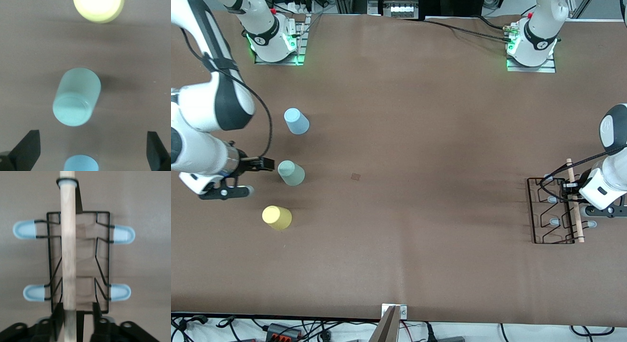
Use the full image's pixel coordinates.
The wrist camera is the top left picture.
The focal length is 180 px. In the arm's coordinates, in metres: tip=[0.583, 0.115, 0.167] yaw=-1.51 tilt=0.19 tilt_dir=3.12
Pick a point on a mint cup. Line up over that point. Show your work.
Mint cup: pixel (75, 96)
Spot straight below the gripper: (101, 74)
Error right in the picture ≈ -0.033 m
Error up in the picture ≈ -0.003 m
Picture right, in the arm's axes = (cos(yaw), sin(yaw)) = (cos(-1.51), sin(-1.51)) = (0.061, -0.998)
Picture up, in the arm's axes = (-sin(yaw), cos(yaw)) = (0.998, 0.061)
Move = error right × picture right + error up × picture up = -0.033 × (0.061, -0.998) + (-0.003) × (0.998, 0.061) = (-0.005, 0.033) m
Goal = tip + move = (0.583, 0.115) + (-0.005, 0.033) = (0.578, 0.148) m
Distance to move = √((-0.005)² + 0.033²) = 0.033 m
Lined up to begin with (within 0.02 m)? 0.033 ≥ 0.02, so no
